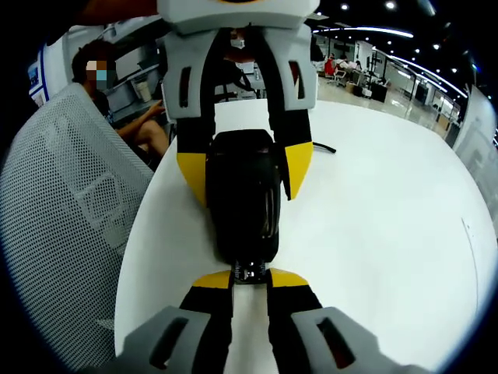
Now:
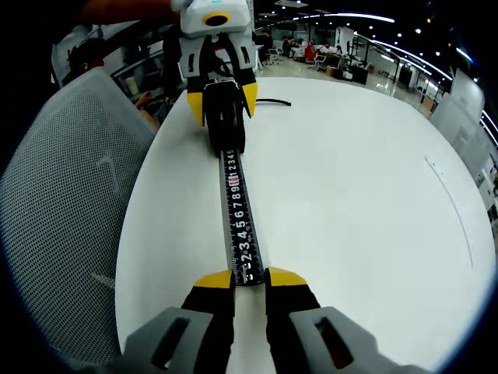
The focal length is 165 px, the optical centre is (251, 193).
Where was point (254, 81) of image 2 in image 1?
[308, 137]
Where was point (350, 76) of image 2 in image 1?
[369, 93]
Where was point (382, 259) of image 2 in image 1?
out of view
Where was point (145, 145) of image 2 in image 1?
[137, 195]
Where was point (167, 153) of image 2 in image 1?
[161, 225]
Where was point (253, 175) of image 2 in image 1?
hidden
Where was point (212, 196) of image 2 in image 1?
hidden
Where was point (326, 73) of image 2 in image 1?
[345, 89]
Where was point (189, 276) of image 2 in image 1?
out of view
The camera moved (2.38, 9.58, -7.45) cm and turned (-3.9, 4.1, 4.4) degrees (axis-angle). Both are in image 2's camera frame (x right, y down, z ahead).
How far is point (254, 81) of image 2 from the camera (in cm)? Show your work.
In image 1: (308, 137)
Lens distortion: too large to triangulate
Estimated depth ~ 17.4 cm
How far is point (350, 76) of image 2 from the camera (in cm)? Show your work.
In image 1: (369, 93)
Lens distortion: too large to triangulate
Estimated depth ~ 292.5 cm
